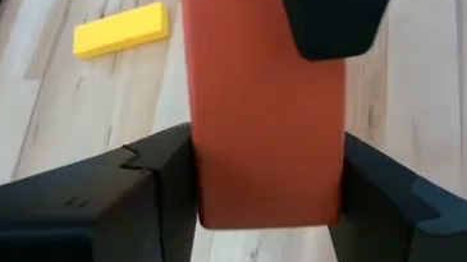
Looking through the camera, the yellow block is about 36 cm away.
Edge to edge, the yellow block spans 3 cm.
